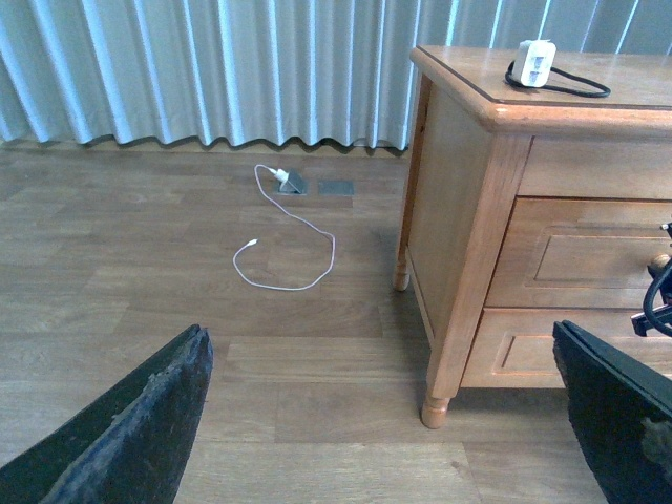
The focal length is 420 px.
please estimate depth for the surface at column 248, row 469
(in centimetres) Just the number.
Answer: 61.0
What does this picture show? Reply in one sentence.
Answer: It shows a room with a wood-look floor, a pale blue curtain along the back, a wooden cabinet with drawers on the right, a white cable on the floor, and dark gripper fingers at the lower edges.
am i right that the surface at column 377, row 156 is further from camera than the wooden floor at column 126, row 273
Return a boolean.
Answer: true
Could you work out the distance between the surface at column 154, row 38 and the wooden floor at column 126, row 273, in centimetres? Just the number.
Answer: 98.1
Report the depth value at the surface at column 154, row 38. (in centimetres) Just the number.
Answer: 151.0
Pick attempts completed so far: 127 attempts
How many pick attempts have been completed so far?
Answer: So far, 127 attempts have been completed.
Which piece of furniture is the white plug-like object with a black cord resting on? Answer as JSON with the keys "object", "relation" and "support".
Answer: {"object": "white plug-like object with a black cord", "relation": "on", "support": "wooden cabinet"}
